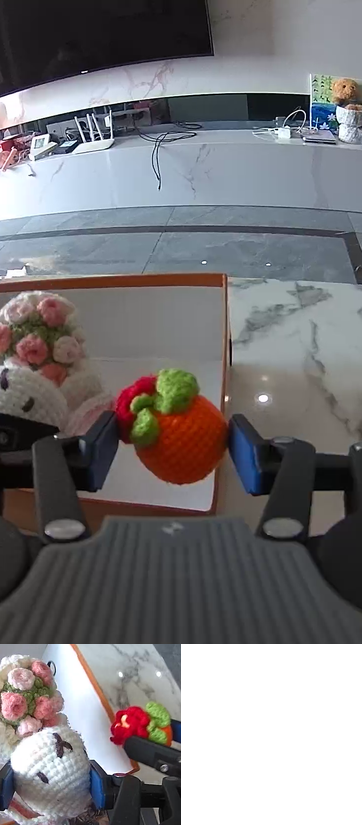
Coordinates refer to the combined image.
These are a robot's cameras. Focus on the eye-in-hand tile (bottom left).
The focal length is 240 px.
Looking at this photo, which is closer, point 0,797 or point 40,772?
point 0,797

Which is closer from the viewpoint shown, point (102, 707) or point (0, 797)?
point (0, 797)

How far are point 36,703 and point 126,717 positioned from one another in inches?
2.93

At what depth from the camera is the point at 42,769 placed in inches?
4.64

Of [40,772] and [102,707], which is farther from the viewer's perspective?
[102,707]

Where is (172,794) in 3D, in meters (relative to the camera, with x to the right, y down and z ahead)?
(0.033, 0.024, 0.088)

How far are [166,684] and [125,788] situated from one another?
0.498m

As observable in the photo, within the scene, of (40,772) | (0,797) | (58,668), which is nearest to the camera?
(0,797)

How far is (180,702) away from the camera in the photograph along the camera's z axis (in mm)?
537

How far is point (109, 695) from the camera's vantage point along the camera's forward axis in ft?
1.416

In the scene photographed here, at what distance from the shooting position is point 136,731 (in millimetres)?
174

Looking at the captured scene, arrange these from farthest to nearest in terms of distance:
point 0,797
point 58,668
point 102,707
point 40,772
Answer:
point 58,668 → point 102,707 → point 40,772 → point 0,797

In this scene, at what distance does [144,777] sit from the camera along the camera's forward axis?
38.8cm

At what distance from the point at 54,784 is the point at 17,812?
33 millimetres

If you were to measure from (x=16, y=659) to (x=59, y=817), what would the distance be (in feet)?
0.316

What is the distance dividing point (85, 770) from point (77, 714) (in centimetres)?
18.5

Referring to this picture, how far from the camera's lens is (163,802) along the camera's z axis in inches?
3.73

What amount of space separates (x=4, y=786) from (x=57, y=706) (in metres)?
0.063

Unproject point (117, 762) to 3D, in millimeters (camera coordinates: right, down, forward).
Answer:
(30, 30, 253)

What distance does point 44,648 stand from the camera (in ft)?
1.068

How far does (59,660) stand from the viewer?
1.007ft

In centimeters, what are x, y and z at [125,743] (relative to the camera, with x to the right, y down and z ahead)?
(2.7, 0.7, 17.7)

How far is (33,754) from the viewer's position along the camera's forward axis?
4.68 inches
